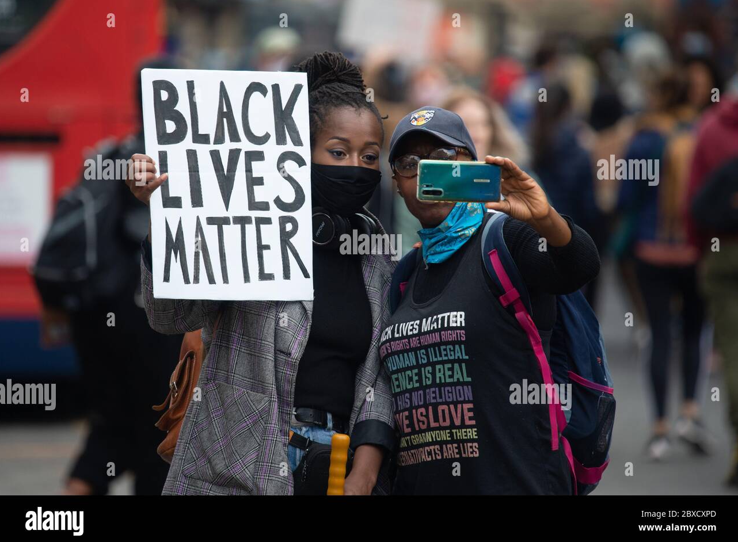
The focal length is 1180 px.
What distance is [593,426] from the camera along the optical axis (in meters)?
3.19

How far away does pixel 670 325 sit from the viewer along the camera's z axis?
303 inches

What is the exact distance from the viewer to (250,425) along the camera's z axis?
314 centimetres

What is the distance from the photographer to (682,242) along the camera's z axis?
25.4 ft

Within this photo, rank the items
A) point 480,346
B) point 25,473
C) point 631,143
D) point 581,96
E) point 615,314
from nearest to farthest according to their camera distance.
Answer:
point 480,346, point 25,473, point 631,143, point 615,314, point 581,96

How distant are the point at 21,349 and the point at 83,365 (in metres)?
2.42

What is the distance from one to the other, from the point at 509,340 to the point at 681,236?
16.6 ft

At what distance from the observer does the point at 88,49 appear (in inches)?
312

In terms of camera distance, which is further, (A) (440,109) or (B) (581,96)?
(B) (581,96)

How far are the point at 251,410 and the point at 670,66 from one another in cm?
699

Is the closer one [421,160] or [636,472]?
[421,160]

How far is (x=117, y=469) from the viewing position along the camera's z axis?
5215mm

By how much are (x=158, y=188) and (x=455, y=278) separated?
2.70ft

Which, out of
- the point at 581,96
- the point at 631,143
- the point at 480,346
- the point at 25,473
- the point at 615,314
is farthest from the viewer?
the point at 581,96

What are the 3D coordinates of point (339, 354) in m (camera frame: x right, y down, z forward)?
(-0.08, 0.23, 3.24)

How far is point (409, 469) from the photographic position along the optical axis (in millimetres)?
3183

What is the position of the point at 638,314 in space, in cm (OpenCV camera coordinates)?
(263, 43, 1157)

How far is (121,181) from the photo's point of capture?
5283 mm

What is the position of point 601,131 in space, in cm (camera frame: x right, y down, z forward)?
(251, -151, 1280)

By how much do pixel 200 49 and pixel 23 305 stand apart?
19.4 metres

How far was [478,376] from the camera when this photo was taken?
3.03m
